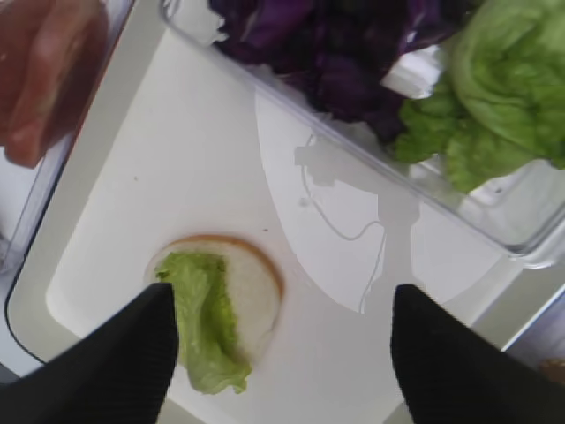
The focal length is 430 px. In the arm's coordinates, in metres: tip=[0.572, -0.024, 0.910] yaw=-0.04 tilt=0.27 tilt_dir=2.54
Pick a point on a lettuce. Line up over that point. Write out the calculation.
Lettuce: pixel (213, 362)
Where the gripper would land: (336, 205)
Error right in the image: about -0.061 m
Error up in the image: about -0.085 m
Image right, in the arm's axes = (cos(yaw), sin(yaw)) = (cos(-0.04), sin(-0.04)) = (0.999, -0.040)
Image up, in the arm's axes = (-sin(yaw), cos(yaw)) = (0.040, 0.999)
Move = error right * image right + error up * image up = -0.061 * (0.999, -0.040) + (-0.085) * (0.040, 0.999) = (-0.064, -0.082) m
Goal = tip + move = (0.572, -0.024) + (-0.064, -0.082) = (0.508, -0.106) m
Length of the move = sqrt((-0.064)^2 + (-0.082)^2) = 0.104 m
Already lined up (within 0.02 m)? 0.104 >= 0.02, so no
